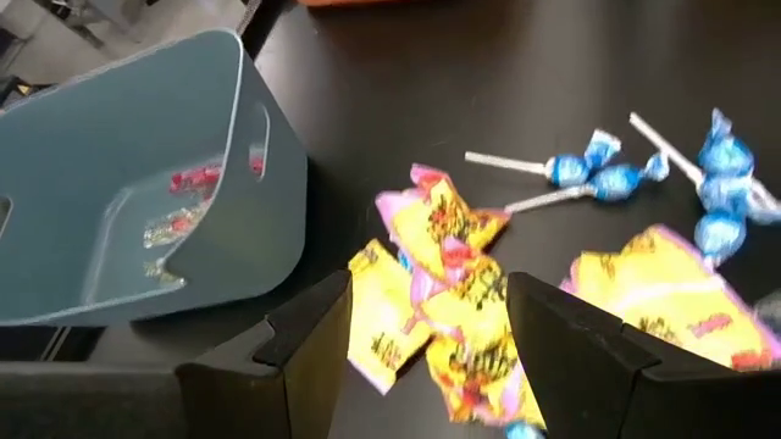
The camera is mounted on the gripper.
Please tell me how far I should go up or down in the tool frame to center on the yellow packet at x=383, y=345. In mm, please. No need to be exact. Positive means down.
103
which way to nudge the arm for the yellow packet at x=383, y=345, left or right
left
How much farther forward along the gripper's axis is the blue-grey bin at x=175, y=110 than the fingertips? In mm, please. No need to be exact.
264
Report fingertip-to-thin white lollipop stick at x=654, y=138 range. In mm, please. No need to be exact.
219
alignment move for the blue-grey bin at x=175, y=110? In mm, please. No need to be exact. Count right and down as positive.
(-205, -31)
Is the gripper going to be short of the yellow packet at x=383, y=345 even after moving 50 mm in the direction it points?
yep
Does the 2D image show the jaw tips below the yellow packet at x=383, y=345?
nope
